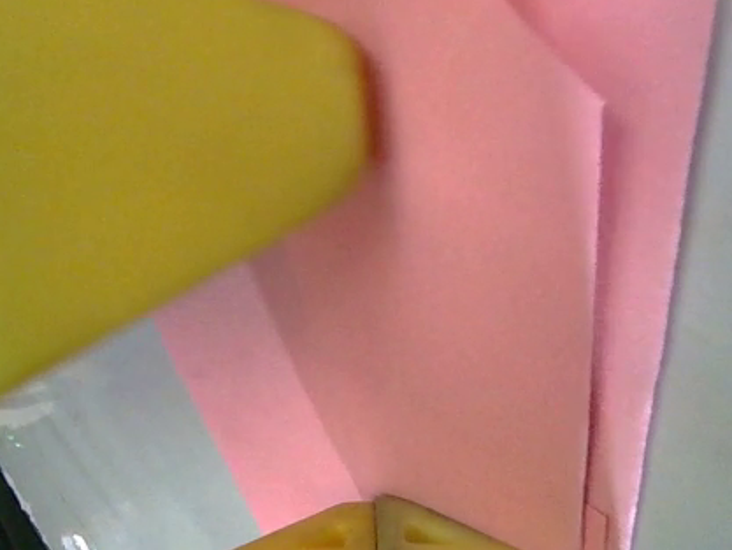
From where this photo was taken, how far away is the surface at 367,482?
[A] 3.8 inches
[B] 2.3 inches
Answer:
[A] 3.8 inches
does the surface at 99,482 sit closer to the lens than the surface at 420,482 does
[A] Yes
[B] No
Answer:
[B] No
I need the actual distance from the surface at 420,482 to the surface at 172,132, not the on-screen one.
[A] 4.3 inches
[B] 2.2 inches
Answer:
[B] 2.2 inches
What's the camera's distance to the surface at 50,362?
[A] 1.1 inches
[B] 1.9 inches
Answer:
[B] 1.9 inches
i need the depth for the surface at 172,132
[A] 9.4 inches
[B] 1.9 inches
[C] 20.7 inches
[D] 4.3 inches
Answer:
[B] 1.9 inches
